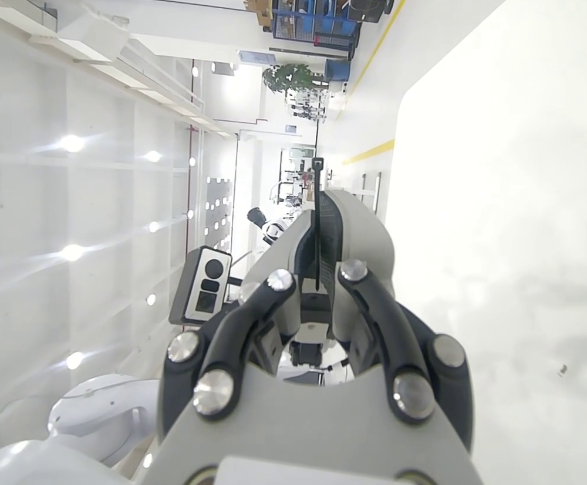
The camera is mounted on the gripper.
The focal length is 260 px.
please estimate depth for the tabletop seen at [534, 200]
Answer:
0.23 m
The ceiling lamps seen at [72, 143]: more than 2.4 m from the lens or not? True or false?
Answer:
True
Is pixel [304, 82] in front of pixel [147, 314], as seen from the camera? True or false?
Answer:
True
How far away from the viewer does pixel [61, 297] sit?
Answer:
4.51 m
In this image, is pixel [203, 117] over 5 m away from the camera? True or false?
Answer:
True
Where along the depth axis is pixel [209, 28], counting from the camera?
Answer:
4.06 m
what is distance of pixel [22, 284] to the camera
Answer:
4.01 m
